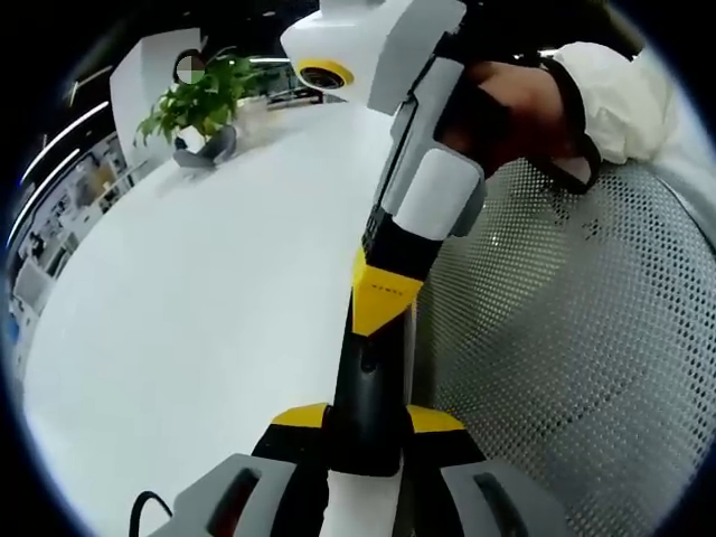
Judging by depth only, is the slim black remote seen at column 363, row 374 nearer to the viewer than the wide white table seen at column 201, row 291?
Yes
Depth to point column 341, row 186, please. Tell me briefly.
Maybe 29 cm.
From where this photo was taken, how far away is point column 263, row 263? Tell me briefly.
Looks like 20 cm.
